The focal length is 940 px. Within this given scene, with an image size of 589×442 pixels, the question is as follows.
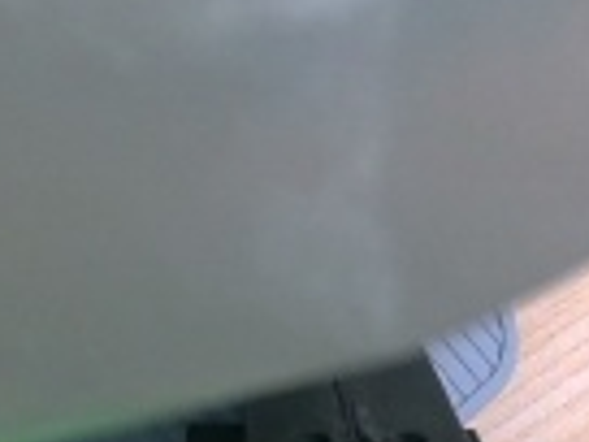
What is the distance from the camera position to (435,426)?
0.08m

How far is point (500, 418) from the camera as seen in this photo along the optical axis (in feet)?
0.42

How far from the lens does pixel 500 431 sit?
0.411ft

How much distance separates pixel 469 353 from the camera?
0.13 metres
